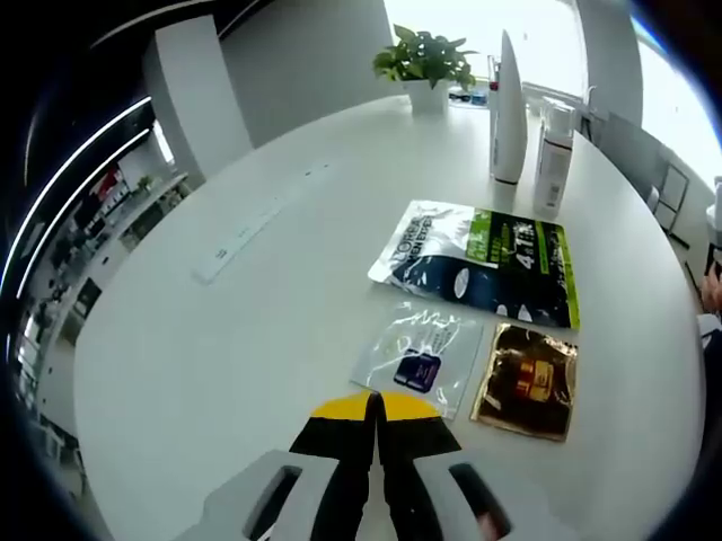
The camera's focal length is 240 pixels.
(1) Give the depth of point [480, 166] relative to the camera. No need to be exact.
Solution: Looks like 28 centimeters.
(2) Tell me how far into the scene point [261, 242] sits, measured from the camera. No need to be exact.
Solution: Looks like 25 centimeters.
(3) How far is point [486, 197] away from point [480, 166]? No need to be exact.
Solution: Around 10 centimeters.
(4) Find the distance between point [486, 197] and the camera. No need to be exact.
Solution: 23 centimeters, roughly.
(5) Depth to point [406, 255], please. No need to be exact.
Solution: Roughly 18 centimeters from the viewpoint.
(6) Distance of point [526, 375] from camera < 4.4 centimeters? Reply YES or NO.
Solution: NO
